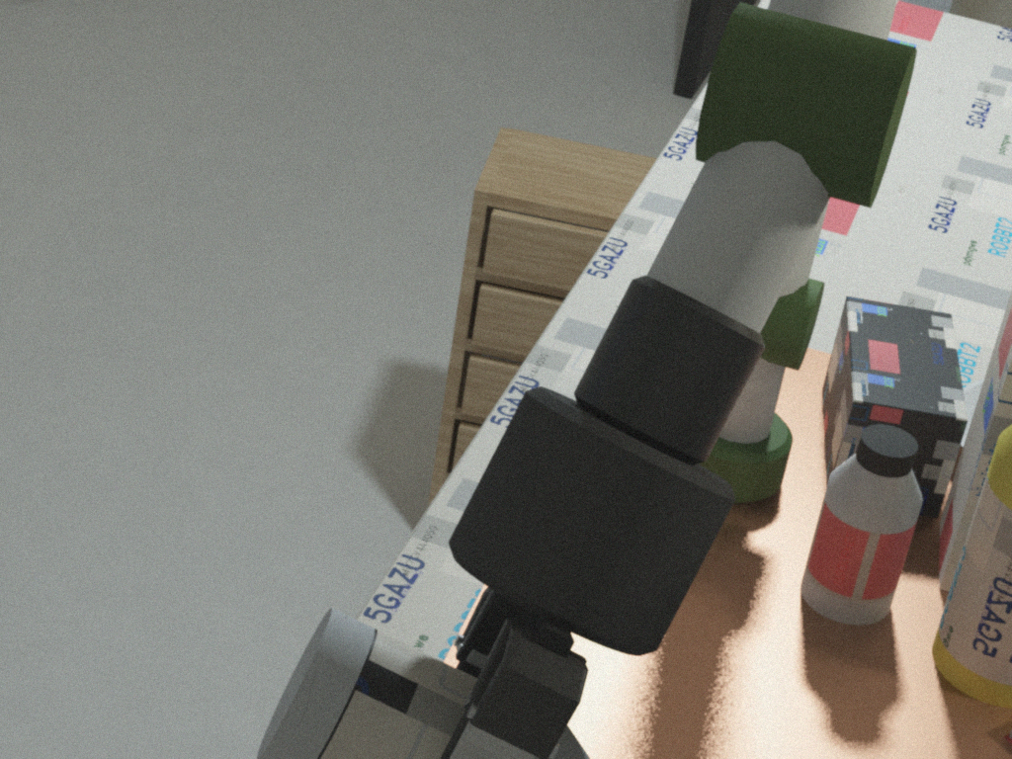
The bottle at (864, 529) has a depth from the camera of 3.6 feet.
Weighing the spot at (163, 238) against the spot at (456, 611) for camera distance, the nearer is the spot at (456, 611).
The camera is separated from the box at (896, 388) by 4.0 feet.
